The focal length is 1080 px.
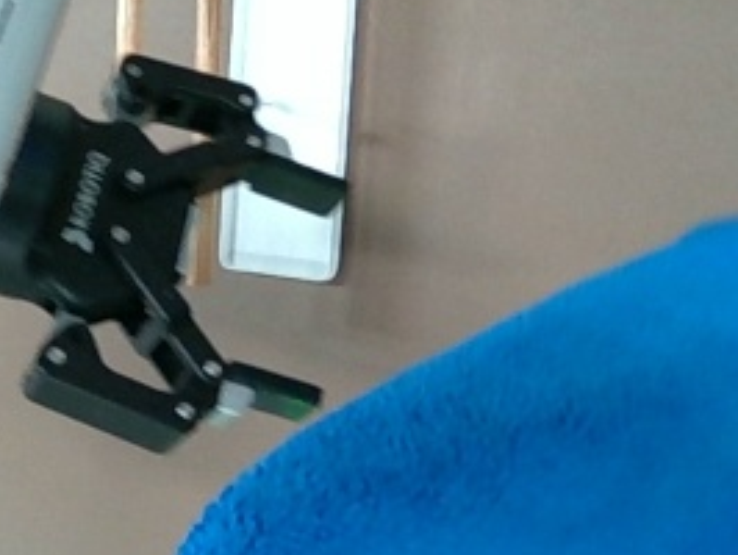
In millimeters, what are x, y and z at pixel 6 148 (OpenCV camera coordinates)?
(-124, -44, 357)

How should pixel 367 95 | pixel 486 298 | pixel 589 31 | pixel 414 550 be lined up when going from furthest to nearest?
pixel 367 95 > pixel 486 298 > pixel 589 31 > pixel 414 550

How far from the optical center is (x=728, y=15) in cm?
55.3

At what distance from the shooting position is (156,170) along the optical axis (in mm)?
425

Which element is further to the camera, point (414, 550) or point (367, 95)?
point (367, 95)

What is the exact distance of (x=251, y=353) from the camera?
0.769 m

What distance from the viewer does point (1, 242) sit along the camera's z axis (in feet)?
1.270

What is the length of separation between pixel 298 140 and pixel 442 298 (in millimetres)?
154

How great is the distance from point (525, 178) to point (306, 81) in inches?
7.01

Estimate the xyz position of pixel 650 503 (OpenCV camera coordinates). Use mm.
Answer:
(46, 38, 184)

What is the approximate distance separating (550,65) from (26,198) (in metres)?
0.333

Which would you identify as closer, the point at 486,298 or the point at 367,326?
the point at 486,298

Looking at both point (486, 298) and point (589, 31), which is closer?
point (589, 31)

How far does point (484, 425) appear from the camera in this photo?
6.77 inches

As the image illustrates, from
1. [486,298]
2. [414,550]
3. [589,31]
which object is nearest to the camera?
[414,550]

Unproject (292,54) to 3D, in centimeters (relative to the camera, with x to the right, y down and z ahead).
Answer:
(-5.3, -15.2, 72.7)

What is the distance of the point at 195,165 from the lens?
43.8cm

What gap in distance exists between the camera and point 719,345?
22.2cm

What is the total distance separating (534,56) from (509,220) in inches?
3.71

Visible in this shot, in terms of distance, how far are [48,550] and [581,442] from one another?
2.769 feet

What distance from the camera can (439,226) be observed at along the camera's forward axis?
2.183 ft

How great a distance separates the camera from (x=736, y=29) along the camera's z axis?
551 millimetres

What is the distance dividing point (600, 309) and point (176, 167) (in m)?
0.255
